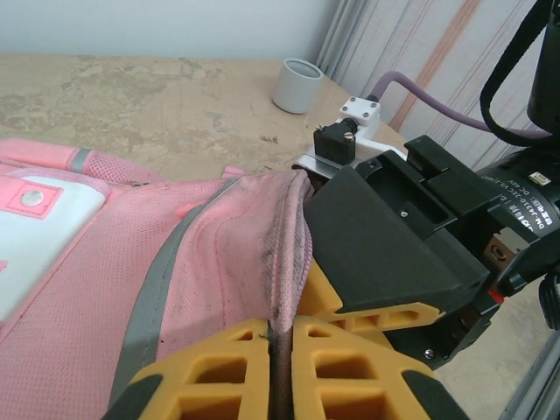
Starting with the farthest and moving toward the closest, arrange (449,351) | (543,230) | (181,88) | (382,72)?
(382,72) > (181,88) > (449,351) > (543,230)

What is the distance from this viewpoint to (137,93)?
0.51 metres

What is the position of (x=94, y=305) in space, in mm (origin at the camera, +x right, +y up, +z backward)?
(-102, -55, -191)

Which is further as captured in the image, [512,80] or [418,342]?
[512,80]

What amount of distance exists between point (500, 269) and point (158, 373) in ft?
0.39

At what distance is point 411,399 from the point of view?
5.5cm

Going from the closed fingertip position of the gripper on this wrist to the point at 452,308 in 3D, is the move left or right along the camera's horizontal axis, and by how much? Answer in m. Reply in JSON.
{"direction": "right", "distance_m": 0.056}

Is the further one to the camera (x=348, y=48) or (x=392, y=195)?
(x=348, y=48)

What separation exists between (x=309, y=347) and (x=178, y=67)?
2.084 feet

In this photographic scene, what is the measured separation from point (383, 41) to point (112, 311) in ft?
2.57

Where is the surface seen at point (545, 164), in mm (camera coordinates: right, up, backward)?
(123, 20, -154)

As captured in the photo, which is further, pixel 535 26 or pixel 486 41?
pixel 486 41

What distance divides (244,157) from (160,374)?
428 millimetres

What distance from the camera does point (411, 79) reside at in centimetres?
72.6

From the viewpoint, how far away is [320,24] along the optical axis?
85.4cm

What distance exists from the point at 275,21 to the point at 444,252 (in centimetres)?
79.3

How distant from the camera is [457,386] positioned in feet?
1.07

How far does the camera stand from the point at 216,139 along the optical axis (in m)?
0.49

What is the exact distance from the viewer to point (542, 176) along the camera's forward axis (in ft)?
0.48

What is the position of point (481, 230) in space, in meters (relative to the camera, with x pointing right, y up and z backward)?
(0.076, -0.008, -0.125)

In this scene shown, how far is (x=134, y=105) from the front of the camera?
0.49 meters

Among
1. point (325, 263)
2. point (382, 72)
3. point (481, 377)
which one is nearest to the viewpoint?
point (325, 263)

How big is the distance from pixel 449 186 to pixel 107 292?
18.6cm

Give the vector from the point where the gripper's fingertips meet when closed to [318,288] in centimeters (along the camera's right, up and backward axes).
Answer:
(1.2, 1.0, -1.1)

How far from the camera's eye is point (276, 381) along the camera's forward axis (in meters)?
0.07

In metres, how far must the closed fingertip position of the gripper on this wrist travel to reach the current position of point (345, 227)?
0.04

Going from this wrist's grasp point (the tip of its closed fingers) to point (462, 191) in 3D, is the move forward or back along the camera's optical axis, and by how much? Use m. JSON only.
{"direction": "forward", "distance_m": 0.030}
